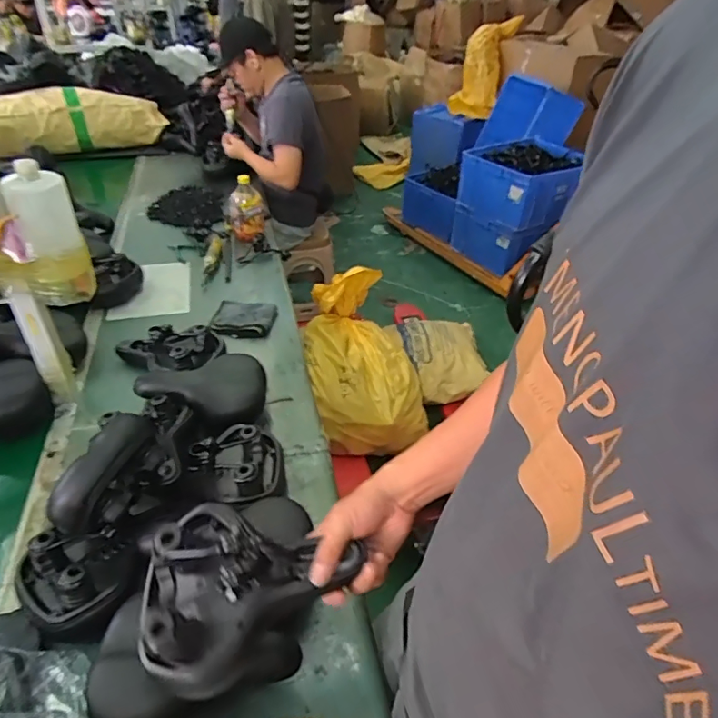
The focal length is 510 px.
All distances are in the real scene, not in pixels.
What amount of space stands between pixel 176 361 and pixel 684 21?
1.03 meters

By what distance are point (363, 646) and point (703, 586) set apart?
66.0 centimetres

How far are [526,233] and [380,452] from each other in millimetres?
1477

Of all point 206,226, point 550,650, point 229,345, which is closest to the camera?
point 550,650

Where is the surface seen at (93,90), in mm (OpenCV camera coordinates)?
(-1212, -1224, 2334)

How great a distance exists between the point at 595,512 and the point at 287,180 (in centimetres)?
200.8

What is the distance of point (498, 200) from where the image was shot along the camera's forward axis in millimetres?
2618

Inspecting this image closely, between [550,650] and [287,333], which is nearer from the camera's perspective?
[550,650]

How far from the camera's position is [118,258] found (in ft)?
4.68

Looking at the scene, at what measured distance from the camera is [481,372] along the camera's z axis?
2022 mm

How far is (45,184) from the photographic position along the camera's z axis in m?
0.85

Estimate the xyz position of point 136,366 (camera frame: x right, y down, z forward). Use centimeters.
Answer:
(-50.5, 1.8, 116.3)

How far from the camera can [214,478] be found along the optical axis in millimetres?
901

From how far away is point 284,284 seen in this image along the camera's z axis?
1575 millimetres

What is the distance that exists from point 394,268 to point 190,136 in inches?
48.08

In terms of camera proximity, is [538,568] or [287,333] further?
[287,333]

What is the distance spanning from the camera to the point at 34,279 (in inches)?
35.23

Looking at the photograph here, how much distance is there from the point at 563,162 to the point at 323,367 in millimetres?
1725

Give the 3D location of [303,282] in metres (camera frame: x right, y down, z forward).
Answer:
(-0.283, -0.389, 2.593)

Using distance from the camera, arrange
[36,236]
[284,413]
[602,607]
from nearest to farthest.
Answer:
[602,607]
[36,236]
[284,413]

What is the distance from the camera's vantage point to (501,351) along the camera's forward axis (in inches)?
96.85

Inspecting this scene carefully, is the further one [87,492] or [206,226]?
[206,226]

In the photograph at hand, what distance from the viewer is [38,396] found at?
1002mm
